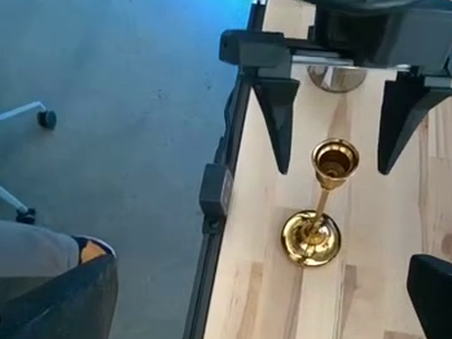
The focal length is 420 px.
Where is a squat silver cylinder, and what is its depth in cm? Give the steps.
Location: (334, 79)
Edge pixels: (311, 79), (363, 79)
Size in pixels = 363 − 311 = 52 px
Physical size ≈ 6.6 cm
Distance from the camera = focal length × physical size / size in pixels = 420 × 6.6 / 52 = 53.3 cm
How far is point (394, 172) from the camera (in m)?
0.503
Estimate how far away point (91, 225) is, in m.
1.442
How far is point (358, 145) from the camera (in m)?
0.520
